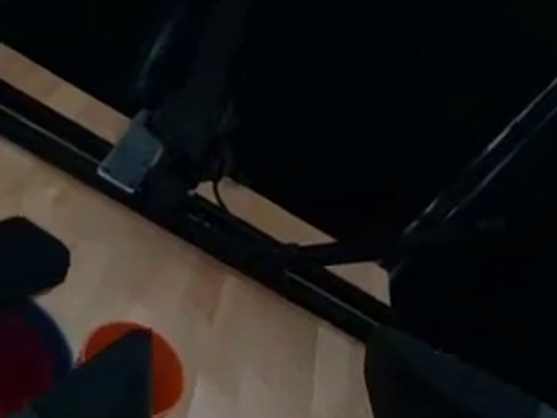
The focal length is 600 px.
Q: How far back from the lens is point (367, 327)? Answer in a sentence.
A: I'd estimate 75.5 centimeters.
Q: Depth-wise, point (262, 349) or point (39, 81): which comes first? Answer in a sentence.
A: I'd say point (262, 349).
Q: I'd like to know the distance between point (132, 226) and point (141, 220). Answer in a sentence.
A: I'd say 1.9 centimeters.
